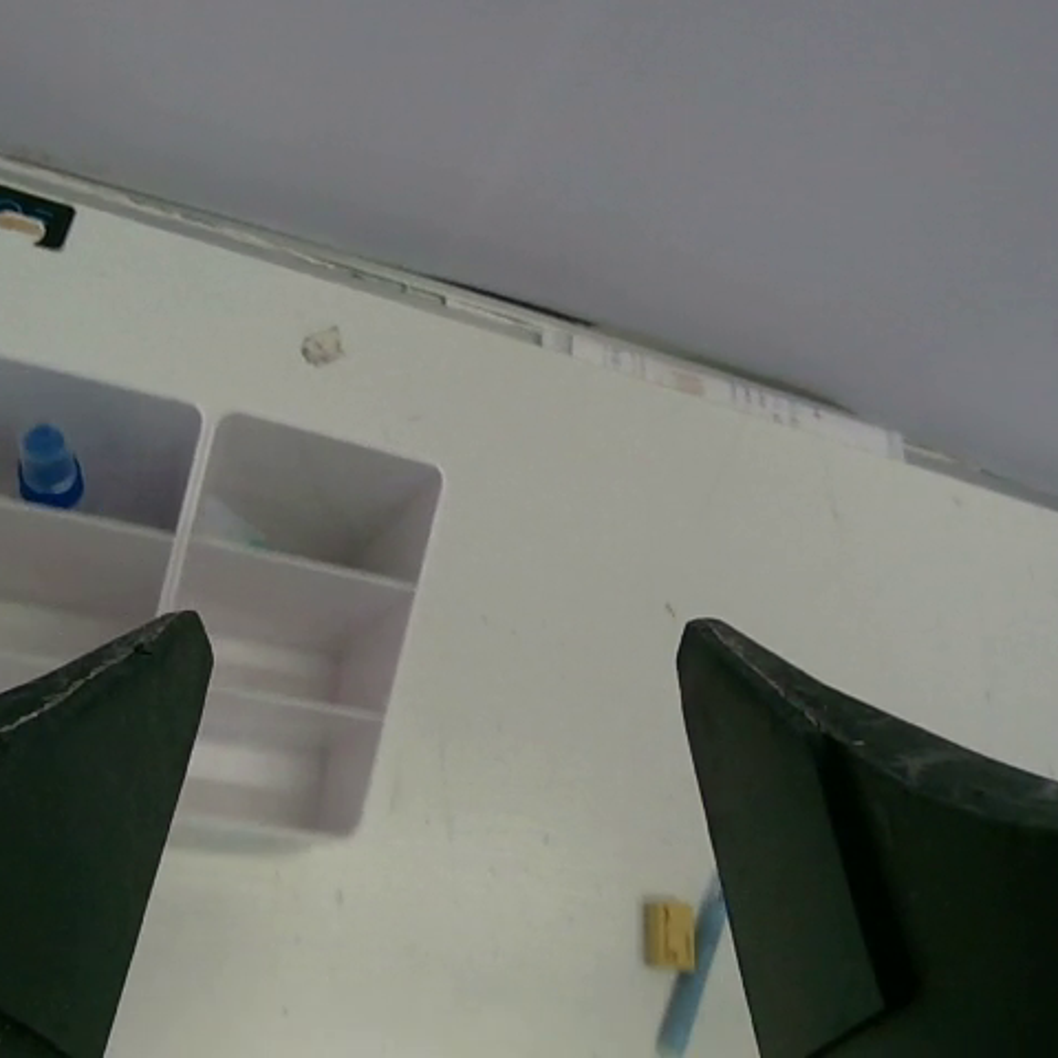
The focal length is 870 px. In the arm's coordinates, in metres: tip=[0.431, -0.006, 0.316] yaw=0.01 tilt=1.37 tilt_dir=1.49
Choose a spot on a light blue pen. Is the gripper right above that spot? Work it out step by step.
Light blue pen: at (675, 1019)
Where the gripper would land: (236, 825)
Error right in the image: about 0.235 m
Error up in the image: about -0.074 m
Image right, in the arm's axes = (cos(yaw), sin(yaw)) = (cos(0.01), sin(0.01)) = (1.000, 0.010)
Image up, in the arm's axes = (-sin(yaw), cos(yaw)) = (-0.010, 1.000)
Move = error right * image right + error up * image up = 0.235 * (1.000, 0.010) + (-0.074) * (-0.010, 1.000) = (0.236, -0.072) m
Goal = tip + move = (0.431, -0.006) + (0.236, -0.072) = (0.667, -0.078) m
Length of the move = sqrt(0.236^2 + (-0.072)^2) = 0.247 m
Lined up (within 0.02 m)? 0.247 >= 0.02, so no
